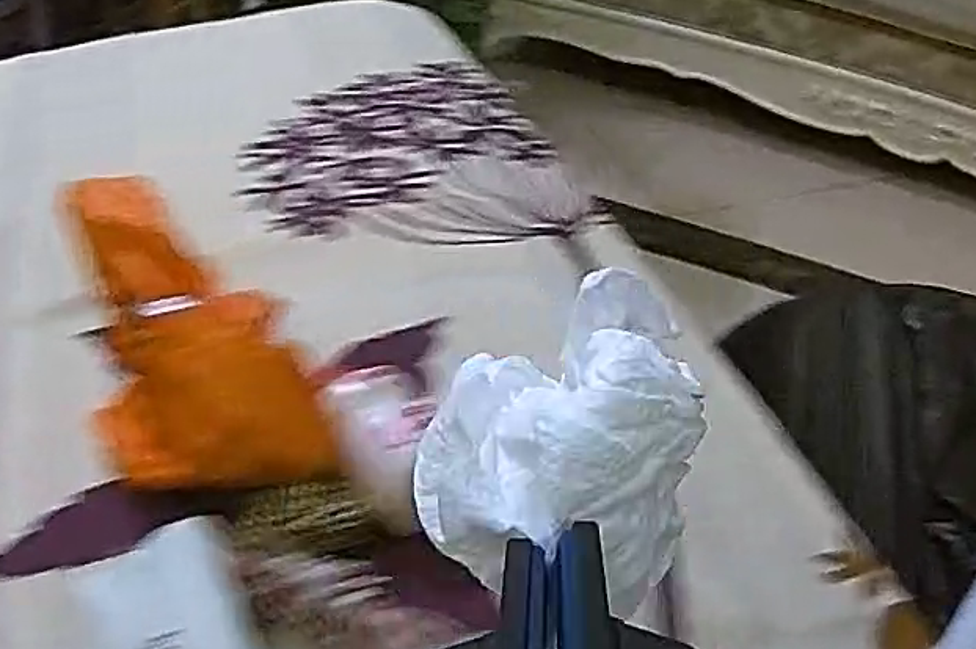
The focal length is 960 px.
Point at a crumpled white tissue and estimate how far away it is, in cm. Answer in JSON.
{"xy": [562, 430], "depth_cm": 12.4}
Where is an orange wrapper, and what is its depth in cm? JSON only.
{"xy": [193, 359], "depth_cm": 17.9}
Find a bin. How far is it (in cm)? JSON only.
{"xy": [931, 375], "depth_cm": 41.4}
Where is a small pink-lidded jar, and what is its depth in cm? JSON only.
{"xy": [374, 414], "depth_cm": 19.9}
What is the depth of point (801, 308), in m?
0.410
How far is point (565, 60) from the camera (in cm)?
178.1
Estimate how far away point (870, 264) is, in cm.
138.8
